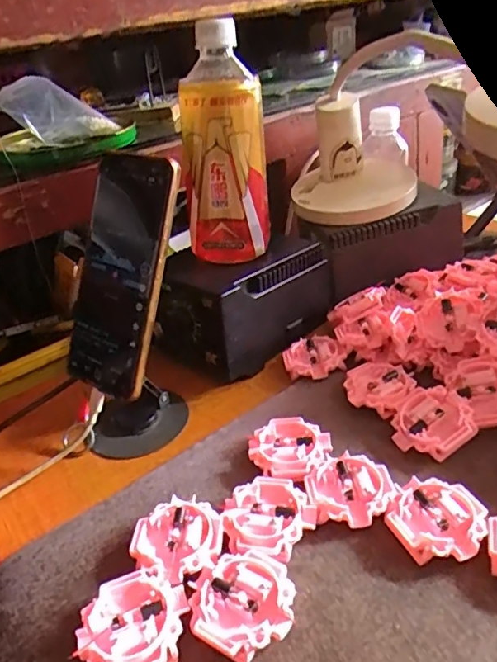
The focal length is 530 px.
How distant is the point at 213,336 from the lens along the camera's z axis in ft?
1.453

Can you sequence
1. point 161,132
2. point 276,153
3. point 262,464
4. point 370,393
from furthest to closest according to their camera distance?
1. point 276,153
2. point 161,132
3. point 370,393
4. point 262,464

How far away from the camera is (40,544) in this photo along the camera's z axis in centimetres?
33.1

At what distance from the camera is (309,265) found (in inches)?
19.21

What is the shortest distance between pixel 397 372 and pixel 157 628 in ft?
0.831

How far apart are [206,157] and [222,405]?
0.202 meters

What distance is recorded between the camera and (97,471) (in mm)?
392

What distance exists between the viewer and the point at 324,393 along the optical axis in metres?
0.435

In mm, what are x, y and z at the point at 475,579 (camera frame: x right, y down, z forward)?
(121, 132, 284)

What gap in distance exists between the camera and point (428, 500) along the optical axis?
31.4 centimetres

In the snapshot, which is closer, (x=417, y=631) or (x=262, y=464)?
(x=417, y=631)

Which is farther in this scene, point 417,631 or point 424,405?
point 424,405

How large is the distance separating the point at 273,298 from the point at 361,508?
20.1 centimetres

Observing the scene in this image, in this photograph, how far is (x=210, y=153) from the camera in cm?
42.5

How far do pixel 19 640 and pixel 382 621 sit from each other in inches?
7.57

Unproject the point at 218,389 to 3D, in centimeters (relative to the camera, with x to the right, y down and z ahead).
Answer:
(-2.6, 5.0, 45.5)

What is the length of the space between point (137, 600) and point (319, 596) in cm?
9.7

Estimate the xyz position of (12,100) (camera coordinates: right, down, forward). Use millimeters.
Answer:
(-208, -203, 467)

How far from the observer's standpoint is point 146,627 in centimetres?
26.5

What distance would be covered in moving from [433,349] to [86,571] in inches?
11.72

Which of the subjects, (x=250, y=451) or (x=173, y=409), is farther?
(x=173, y=409)

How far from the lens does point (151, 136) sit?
51.7 cm

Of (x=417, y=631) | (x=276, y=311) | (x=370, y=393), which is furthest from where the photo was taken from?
(x=276, y=311)
